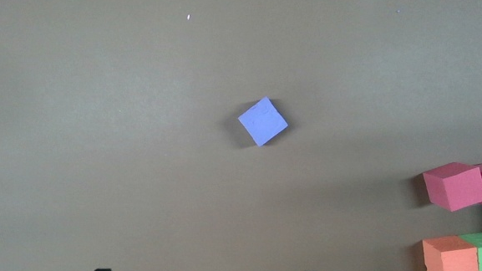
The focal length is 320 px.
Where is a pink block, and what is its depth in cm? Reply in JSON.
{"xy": [455, 187], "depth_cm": 53.1}
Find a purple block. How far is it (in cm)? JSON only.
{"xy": [262, 120], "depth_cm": 52.9}
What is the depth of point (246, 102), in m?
0.584
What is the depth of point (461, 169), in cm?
54.2
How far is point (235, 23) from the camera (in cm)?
56.5
